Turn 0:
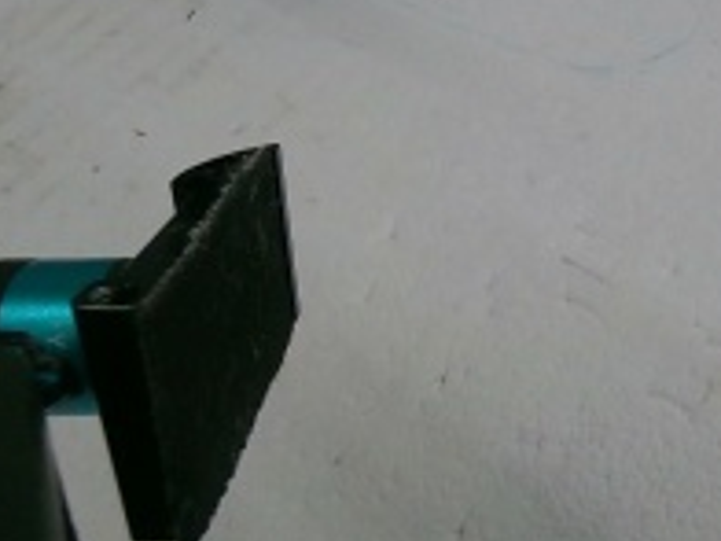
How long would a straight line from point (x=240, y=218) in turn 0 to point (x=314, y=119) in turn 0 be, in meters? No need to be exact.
0.13 m
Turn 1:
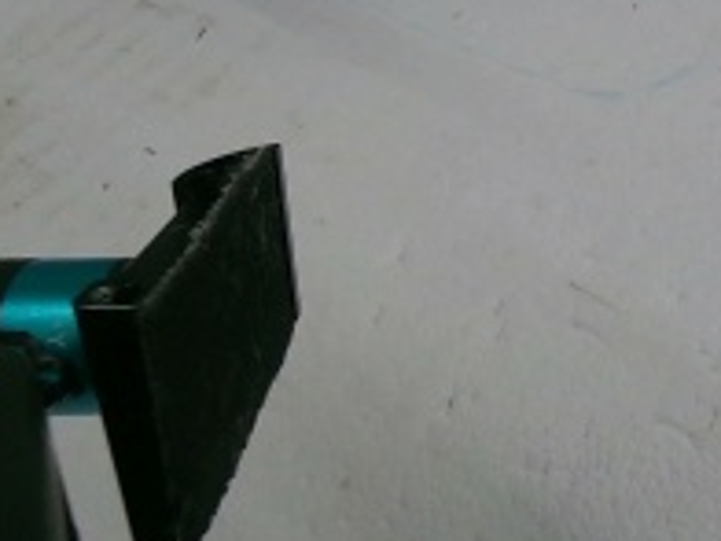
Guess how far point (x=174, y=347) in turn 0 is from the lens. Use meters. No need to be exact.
0.08 m
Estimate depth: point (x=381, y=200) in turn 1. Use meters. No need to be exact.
0.21 m
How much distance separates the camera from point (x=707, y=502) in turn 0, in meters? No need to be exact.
0.15 m
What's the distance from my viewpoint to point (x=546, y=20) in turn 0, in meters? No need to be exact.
0.24 m
